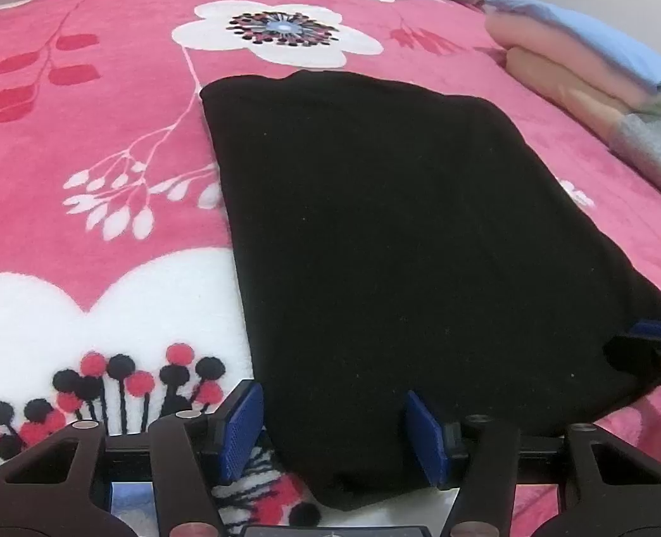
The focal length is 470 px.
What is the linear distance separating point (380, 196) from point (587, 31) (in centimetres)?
44.3

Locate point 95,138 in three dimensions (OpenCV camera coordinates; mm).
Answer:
(-149, -83, 268)

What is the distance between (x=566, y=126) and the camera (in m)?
0.490

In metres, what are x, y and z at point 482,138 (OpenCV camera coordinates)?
(0.107, -0.093, 0.318)

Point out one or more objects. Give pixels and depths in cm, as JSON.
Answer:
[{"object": "bright pink floral blanket", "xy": [16, 185], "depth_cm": 21.9}]

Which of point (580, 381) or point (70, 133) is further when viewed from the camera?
point (70, 133)

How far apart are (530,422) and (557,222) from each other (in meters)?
0.149

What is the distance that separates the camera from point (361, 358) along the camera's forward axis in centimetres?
17.3

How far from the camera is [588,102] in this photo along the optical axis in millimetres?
491

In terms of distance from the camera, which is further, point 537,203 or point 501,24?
point 501,24

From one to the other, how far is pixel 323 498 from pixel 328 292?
85mm

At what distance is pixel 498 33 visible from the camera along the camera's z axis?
1.963 ft

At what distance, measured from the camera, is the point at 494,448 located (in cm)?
8.8

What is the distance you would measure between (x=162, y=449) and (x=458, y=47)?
0.682 m

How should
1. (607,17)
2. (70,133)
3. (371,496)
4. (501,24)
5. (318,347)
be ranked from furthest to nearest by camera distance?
1. (607,17)
2. (501,24)
3. (70,133)
4. (318,347)
5. (371,496)

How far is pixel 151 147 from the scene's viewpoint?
268 mm

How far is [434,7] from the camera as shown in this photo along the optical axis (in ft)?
2.653

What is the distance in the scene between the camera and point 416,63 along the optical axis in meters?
0.513
